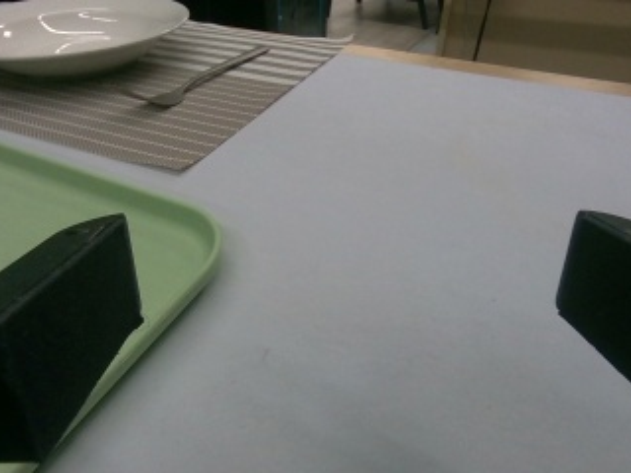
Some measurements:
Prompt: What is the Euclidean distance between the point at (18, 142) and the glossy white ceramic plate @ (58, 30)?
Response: 22.1 cm

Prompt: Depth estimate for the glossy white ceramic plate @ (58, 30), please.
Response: 43.3 cm

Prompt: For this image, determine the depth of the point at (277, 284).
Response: 18.6 cm

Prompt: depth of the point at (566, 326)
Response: 16.7 cm

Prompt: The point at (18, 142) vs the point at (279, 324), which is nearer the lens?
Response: The point at (279, 324)

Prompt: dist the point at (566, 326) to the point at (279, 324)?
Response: 11.3 cm

